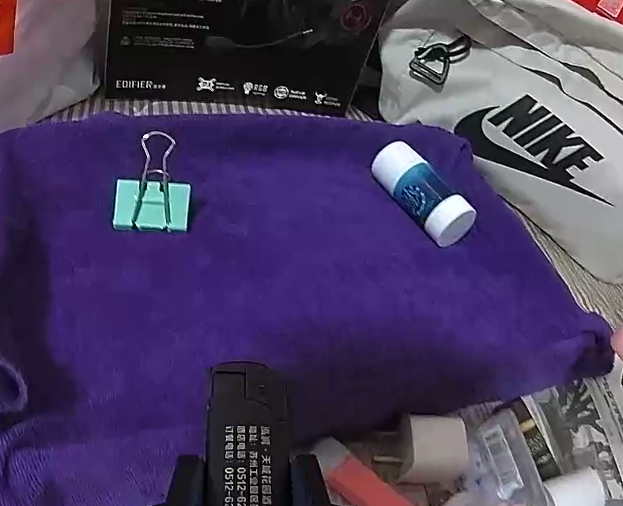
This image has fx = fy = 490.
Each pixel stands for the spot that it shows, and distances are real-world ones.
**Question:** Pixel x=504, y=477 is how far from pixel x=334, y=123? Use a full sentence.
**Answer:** The direct distance between pixel x=334, y=123 and pixel x=504, y=477 works out to 25.4 cm.

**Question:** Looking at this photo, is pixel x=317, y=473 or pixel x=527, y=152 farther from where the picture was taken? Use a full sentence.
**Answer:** Between pixel x=317, y=473 and pixel x=527, y=152, the greater distance from the camera belongs to pixel x=527, y=152.

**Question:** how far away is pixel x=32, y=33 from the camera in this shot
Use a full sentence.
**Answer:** The camera is separated from pixel x=32, y=33 by 24.2 cm.

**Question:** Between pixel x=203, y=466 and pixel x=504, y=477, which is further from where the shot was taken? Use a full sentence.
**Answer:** Looking at pixel x=504, y=477 and pixel x=203, y=466, the one further back is pixel x=504, y=477.

